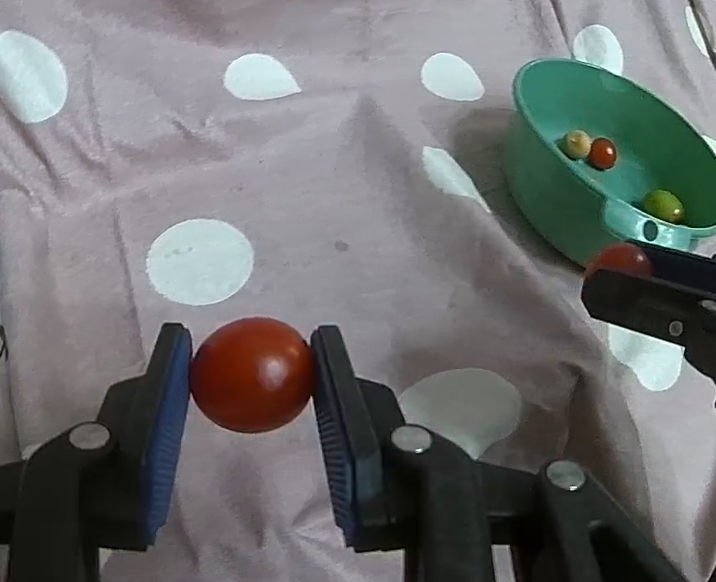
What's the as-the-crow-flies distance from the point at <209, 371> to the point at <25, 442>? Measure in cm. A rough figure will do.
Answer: Somewhere around 15 centimetres.
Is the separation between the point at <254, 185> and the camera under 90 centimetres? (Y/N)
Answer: Y
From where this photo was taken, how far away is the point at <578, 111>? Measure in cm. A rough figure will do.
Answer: 43 centimetres.
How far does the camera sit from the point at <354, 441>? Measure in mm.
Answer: 85 millimetres from the camera.
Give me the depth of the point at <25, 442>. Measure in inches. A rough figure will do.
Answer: I'd estimate 8 inches.
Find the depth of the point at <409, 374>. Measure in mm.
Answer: About 283 millimetres from the camera.
